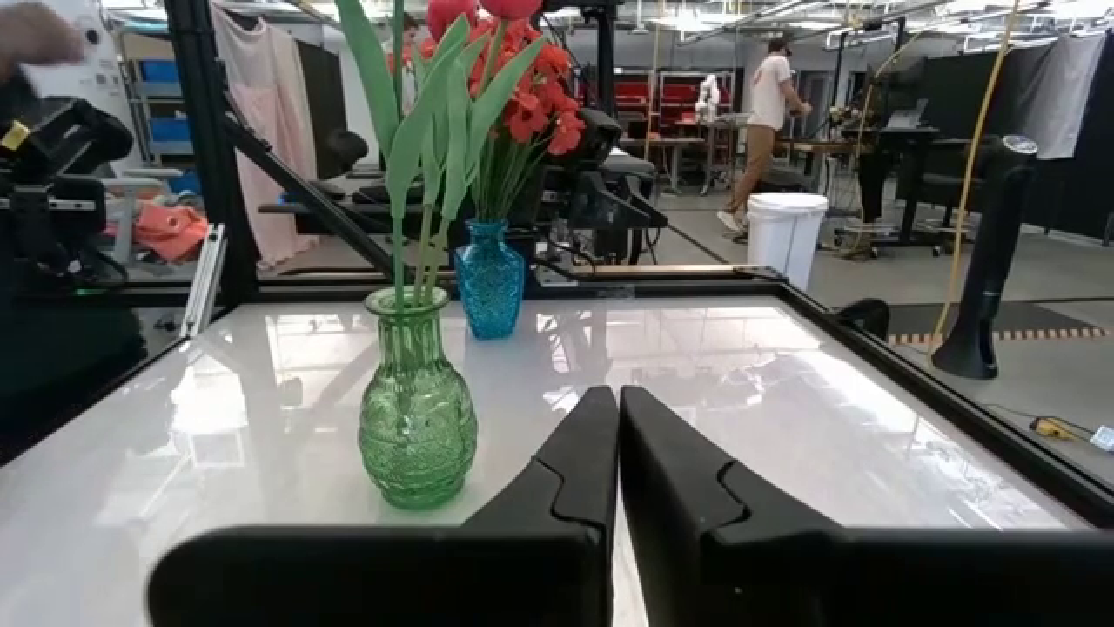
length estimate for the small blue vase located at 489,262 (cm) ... 12.8
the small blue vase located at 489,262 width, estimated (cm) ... 7.0
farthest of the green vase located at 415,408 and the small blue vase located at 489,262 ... small blue vase
